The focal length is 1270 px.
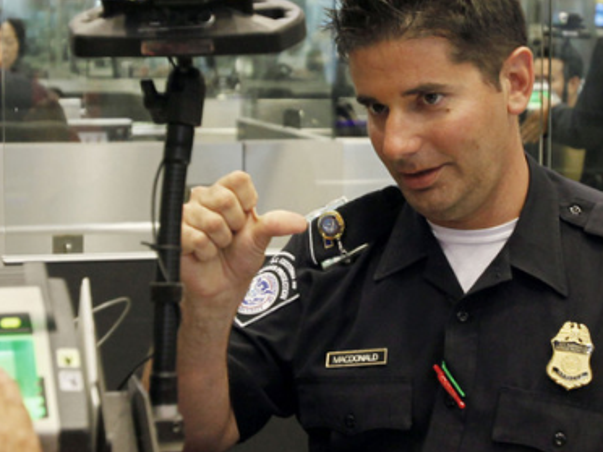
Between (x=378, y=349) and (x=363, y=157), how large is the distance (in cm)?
307

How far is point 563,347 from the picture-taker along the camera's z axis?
5.59 ft

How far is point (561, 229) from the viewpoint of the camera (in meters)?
1.81

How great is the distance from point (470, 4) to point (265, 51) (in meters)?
0.79

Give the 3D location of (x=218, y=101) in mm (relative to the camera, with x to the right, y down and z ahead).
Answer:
(-319, -478, 4862)

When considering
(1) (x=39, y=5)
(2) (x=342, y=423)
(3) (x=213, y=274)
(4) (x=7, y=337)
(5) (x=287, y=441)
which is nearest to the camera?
(4) (x=7, y=337)

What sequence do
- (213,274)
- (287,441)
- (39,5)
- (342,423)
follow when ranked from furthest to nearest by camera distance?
1. (39,5)
2. (287,441)
3. (342,423)
4. (213,274)

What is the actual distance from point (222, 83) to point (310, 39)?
39 cm

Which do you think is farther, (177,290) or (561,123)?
(561,123)

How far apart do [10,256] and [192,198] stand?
3.05 meters

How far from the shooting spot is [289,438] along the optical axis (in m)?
3.40

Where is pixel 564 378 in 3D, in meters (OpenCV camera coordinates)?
(0.35, 0.20, 1.68)

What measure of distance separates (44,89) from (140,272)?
2.90 ft

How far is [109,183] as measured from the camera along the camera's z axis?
4524 millimetres

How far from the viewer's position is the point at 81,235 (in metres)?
4.48

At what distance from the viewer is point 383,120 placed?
70.8 inches

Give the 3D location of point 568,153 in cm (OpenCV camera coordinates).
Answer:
(103, -28, 485)

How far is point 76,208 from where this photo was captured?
448 cm

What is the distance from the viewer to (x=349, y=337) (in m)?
1.79

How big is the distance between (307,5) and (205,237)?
11.5 feet

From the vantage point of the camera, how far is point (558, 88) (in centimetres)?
486

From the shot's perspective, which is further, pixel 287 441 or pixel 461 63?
pixel 287 441

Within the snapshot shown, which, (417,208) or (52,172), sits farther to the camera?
(52,172)
